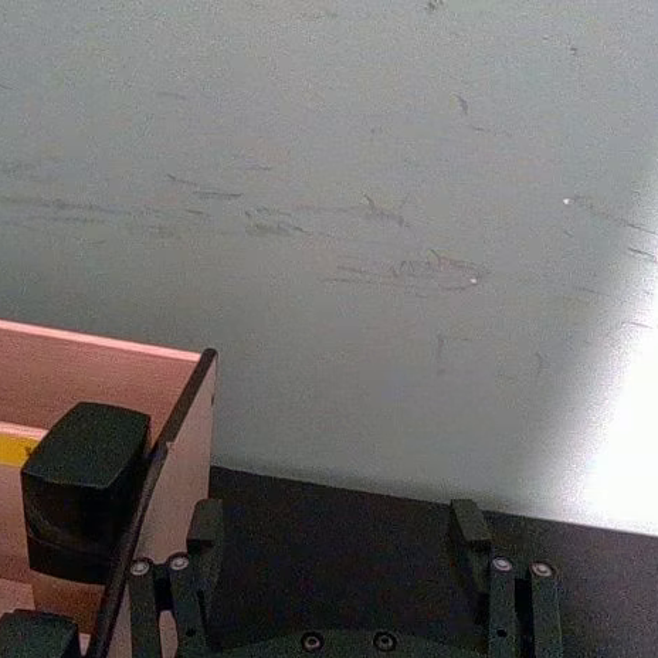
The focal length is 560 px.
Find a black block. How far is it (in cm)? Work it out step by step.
Location: (84, 488)
Edges: (56, 575), (101, 404)
Apparent size = sqrt((101 - 56)^2 + (575 - 404)^2) = 177 px
Actual size: about 5.3 cm
Distance = focal length * actual size / apparent size = 560 * 5.3 / 177 = 16.8 cm
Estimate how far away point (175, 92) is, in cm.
28.3
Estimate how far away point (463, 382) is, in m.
0.352
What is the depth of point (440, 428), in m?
0.369
